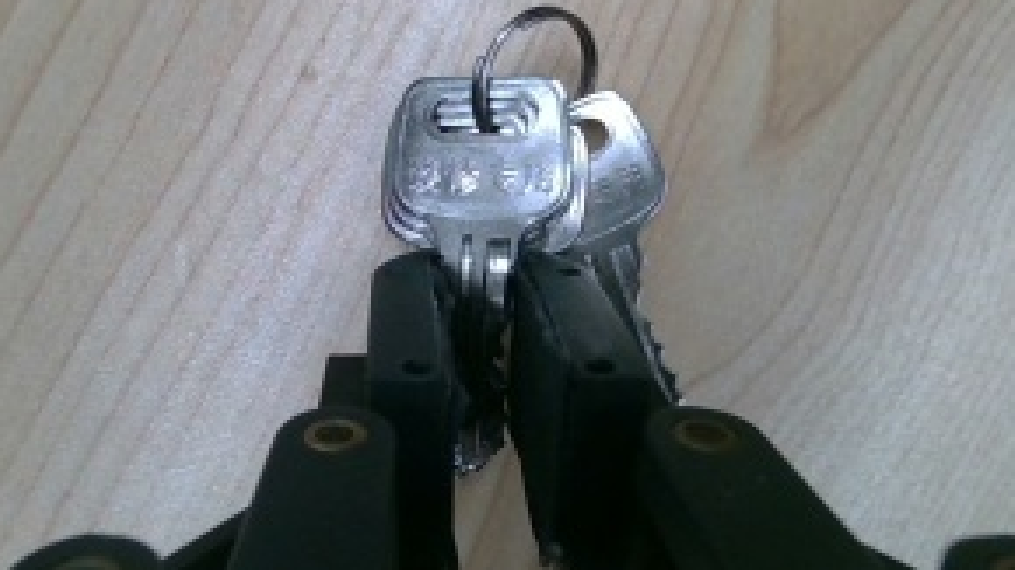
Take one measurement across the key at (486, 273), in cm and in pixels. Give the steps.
Real size ≈ 3.9 cm
Endpoints: (486, 134), (486, 459)
Size in pixels = 459 - 134 = 325 px
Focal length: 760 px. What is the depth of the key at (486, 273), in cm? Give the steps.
Distance from the camera = focal length * real size / size in pixels = 760 * 3.9 / 325 = 9.1 cm
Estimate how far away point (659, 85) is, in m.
0.110
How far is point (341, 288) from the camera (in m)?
0.112
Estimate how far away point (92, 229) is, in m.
0.114
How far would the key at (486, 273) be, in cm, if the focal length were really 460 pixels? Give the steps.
Distance from the camera = focal length * real size / size in pixels = 460 * 3.9 / 325 = 5.5 cm
